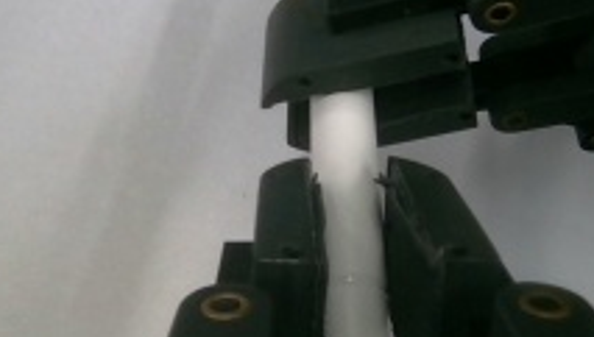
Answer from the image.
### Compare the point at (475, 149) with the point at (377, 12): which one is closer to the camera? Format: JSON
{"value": "point at (377, 12)"}

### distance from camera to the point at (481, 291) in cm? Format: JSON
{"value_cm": 7.3}

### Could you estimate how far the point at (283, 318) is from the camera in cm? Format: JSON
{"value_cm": 7.5}

